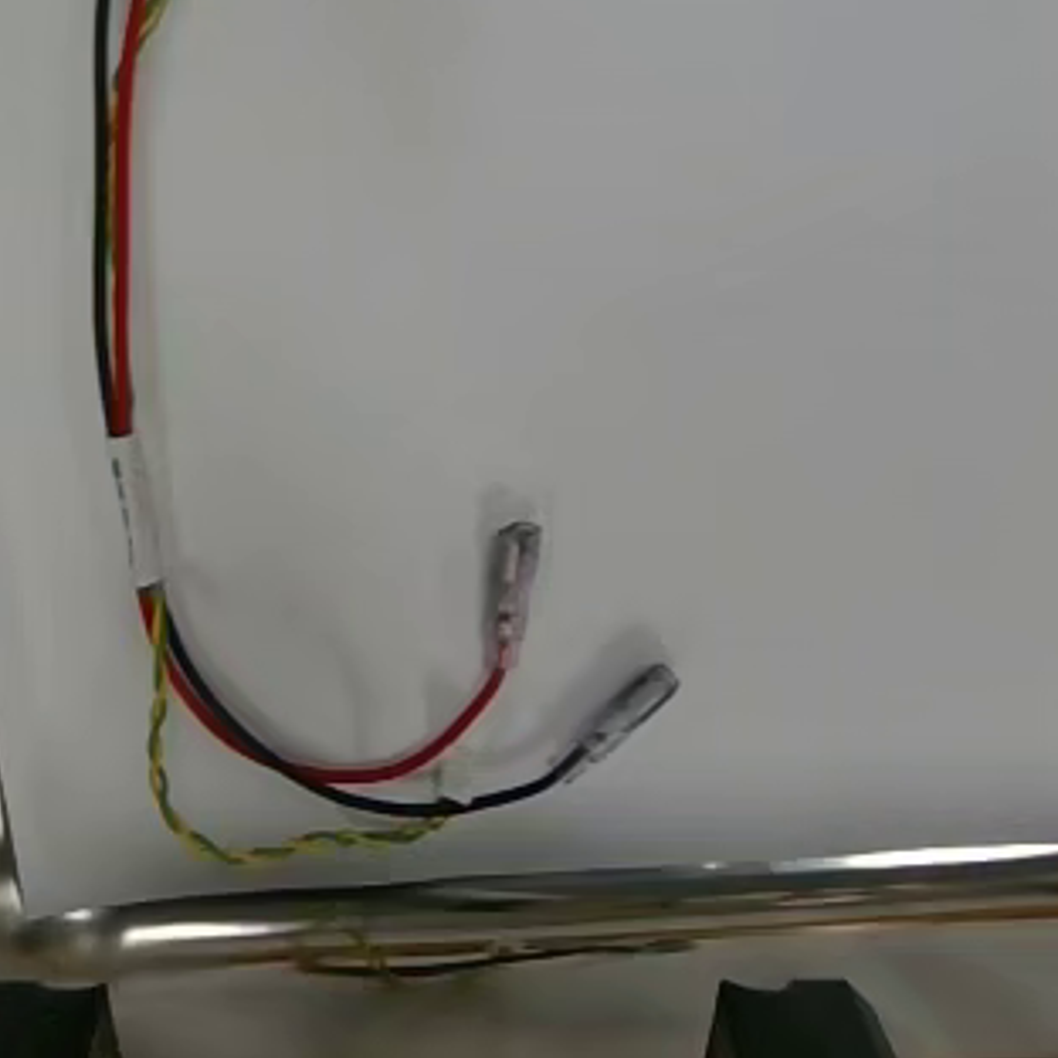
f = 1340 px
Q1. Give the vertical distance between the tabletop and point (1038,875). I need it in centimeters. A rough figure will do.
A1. It's 0 centimeters up.

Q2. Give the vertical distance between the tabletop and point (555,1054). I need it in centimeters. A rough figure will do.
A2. It's 2 centimeters up.

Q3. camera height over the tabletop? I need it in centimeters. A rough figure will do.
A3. The camera is at 18 centimeters.

